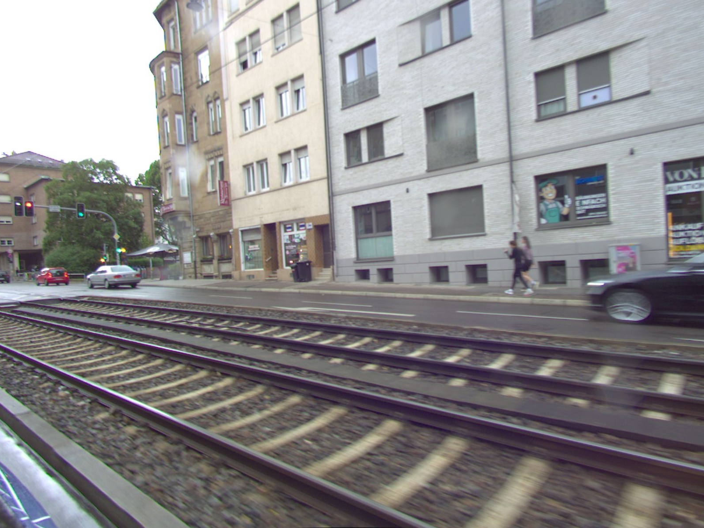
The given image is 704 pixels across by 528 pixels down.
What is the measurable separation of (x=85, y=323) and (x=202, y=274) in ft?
61.7

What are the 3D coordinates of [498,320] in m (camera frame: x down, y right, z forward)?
(1.15, 3.08, 9.24)

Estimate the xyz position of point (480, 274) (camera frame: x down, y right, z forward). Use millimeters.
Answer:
(415, 5005, 17118)

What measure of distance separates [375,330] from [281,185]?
17.2 m

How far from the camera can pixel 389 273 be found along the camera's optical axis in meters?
20.1

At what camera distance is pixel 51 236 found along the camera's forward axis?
54805 millimetres

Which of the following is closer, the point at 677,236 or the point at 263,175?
the point at 677,236

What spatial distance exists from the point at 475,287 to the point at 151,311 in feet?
36.9

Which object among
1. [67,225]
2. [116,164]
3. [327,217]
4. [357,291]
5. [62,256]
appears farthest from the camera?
[116,164]

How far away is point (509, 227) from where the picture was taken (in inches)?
612

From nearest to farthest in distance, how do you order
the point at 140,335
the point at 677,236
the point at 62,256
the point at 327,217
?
the point at 140,335 → the point at 677,236 → the point at 327,217 → the point at 62,256

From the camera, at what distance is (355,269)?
66.8 feet

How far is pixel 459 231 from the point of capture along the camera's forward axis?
17.0 m

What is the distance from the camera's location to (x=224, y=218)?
2742cm

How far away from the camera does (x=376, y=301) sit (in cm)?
1487

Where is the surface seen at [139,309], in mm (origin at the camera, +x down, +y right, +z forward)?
(1476, -6987, 14500)

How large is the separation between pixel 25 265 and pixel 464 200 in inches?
3129

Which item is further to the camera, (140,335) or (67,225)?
(67,225)

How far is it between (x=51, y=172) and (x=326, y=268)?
7375 cm

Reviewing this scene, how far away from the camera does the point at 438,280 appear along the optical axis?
18.2m

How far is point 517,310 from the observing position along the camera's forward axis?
11.0 metres

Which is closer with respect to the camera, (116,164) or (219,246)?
(219,246)

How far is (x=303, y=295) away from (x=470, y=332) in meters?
11.7
